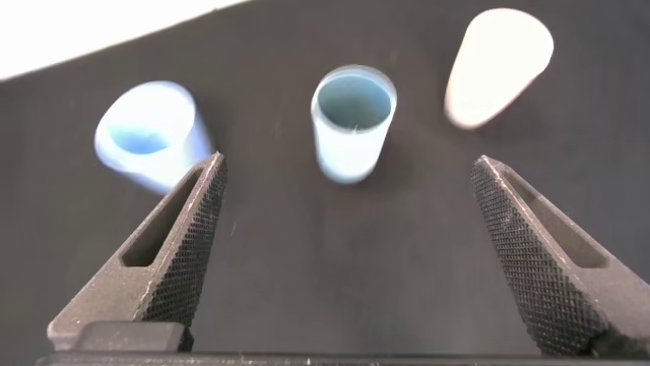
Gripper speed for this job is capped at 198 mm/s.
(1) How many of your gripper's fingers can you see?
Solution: Two
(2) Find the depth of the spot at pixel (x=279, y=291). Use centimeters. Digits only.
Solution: 31.4
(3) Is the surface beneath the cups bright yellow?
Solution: No, it's dark grey.
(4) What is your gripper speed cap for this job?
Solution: 198 mm/s
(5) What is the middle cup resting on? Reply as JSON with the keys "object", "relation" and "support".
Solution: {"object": "middle cup", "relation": "on", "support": "dark surface"}
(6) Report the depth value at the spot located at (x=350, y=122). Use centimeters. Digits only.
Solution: 34.9
